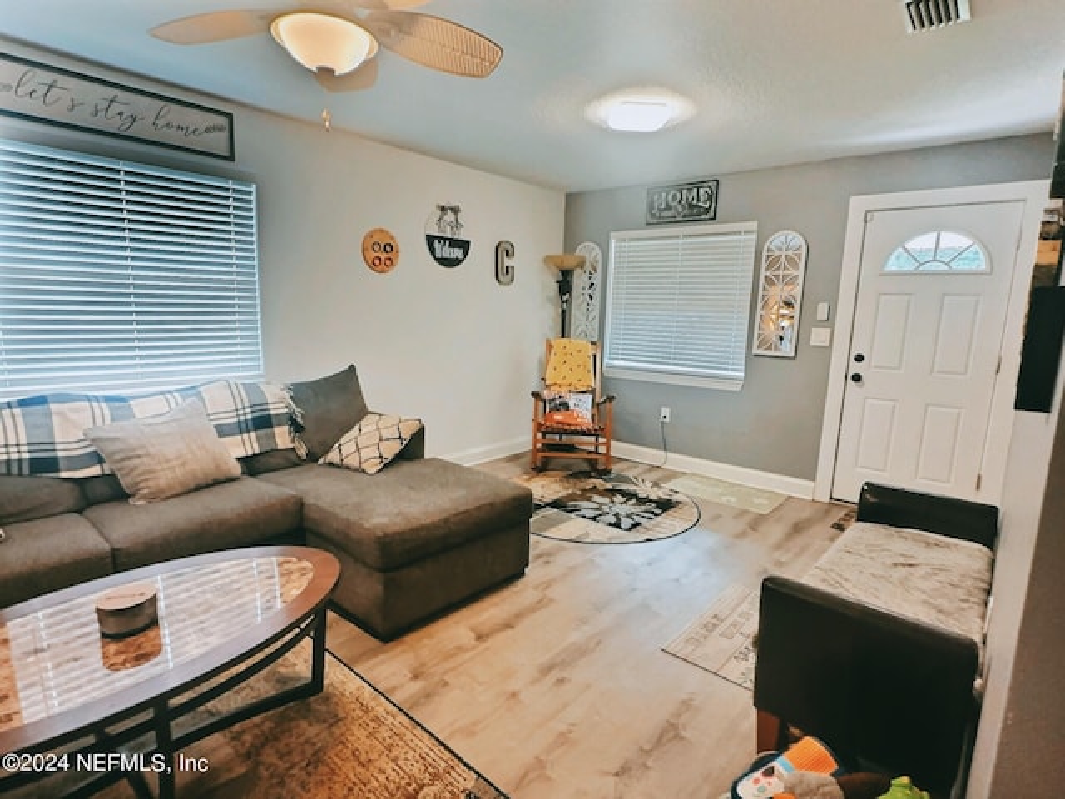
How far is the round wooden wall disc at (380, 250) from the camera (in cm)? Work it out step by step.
Opposite edges: (380, 227), (380, 274)
Actual span ≈ 31.8 cm
Span in the image = 274 - 227 = 47 px
Focal length ≈ 550 px
Depth = focal length * actual span / span in the image = 550 * 31.8 / 47 = 372.1 cm
